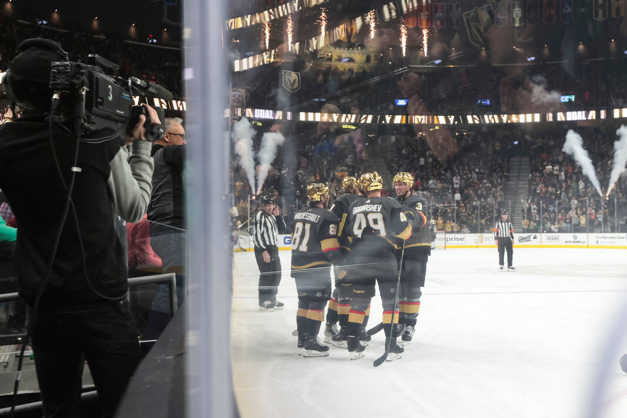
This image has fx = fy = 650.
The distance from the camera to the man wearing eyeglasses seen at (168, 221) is 496.8 cm.
